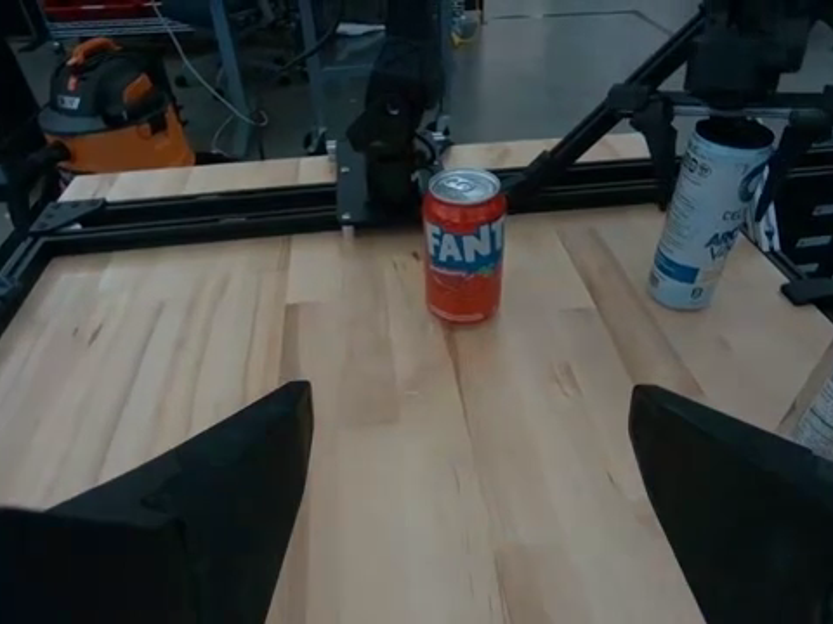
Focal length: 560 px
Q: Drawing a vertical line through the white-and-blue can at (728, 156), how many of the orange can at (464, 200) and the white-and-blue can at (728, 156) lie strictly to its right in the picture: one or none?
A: None.
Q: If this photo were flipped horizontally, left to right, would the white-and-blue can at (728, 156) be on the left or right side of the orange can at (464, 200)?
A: Left.
